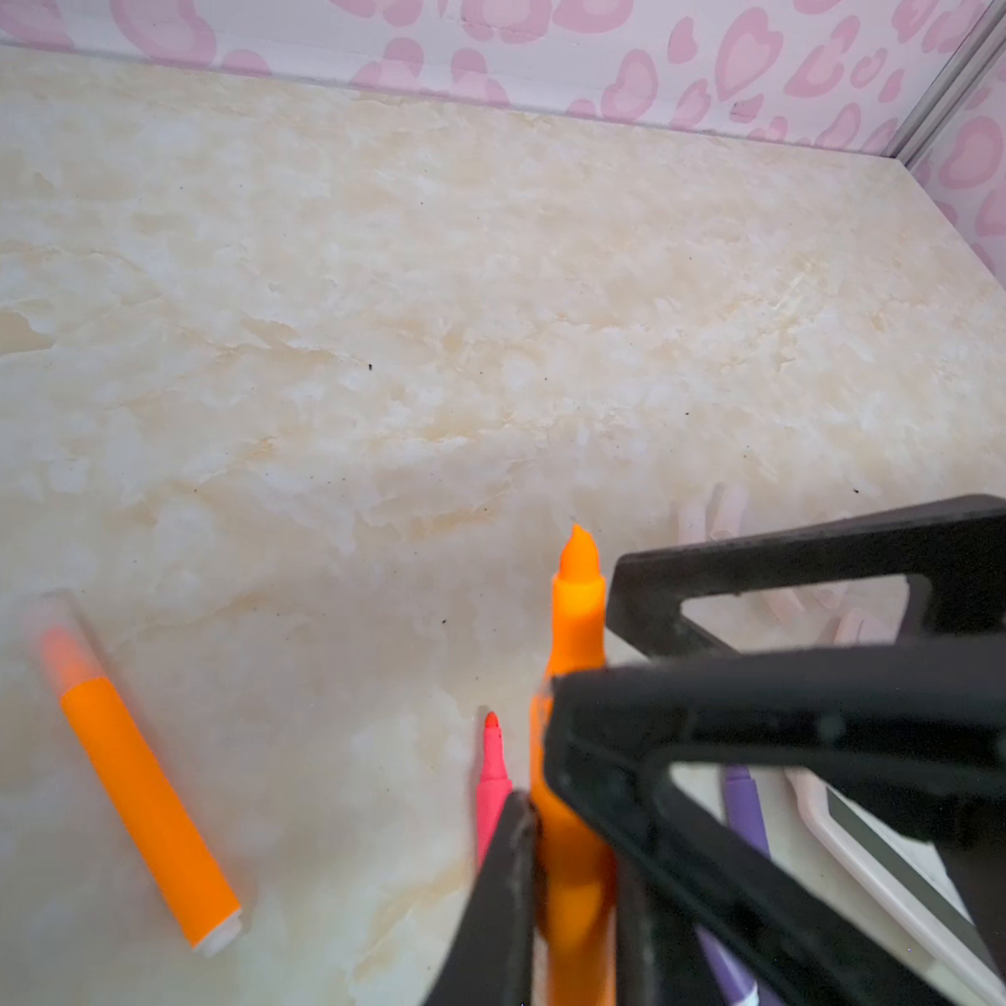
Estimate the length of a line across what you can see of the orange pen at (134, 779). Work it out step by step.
Real span ≈ 14.0 cm
Edge pixels: (36, 603), (226, 945)
Span in the image = √((226 - 36)² + (945 - 603)²) = 391 px
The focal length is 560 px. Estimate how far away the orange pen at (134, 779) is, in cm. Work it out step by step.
Distance from the camera = focal length · real span / span in the image = 560 · 14.0 / 391 = 20.1 cm
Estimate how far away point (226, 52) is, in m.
0.414
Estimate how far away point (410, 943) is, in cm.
20.5
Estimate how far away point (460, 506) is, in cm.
29.4
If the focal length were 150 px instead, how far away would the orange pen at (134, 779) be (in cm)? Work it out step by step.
Distance from the camera = focal length · real span / span in the image = 150 · 14.0 / 391 = 5.4 cm
